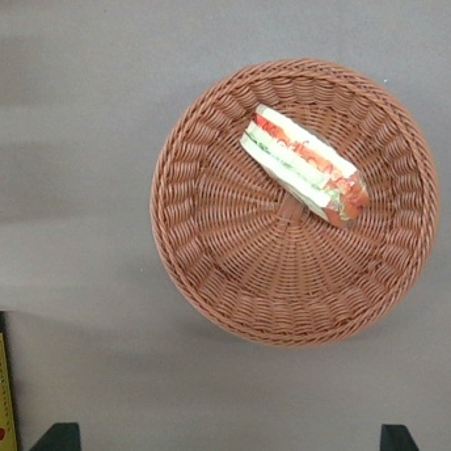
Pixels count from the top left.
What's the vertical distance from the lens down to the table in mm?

~575 mm.

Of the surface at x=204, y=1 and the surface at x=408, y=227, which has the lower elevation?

The surface at x=204, y=1.

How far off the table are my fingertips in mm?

~428 mm.

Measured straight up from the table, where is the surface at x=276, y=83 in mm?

~45 mm.

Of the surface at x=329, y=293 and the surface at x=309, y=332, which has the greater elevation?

The surface at x=309, y=332.

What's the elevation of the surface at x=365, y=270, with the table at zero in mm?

~16 mm.

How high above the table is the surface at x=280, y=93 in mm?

~29 mm.

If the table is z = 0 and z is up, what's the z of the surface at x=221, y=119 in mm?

~28 mm.

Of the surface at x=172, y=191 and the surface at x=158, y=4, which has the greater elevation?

The surface at x=172, y=191.

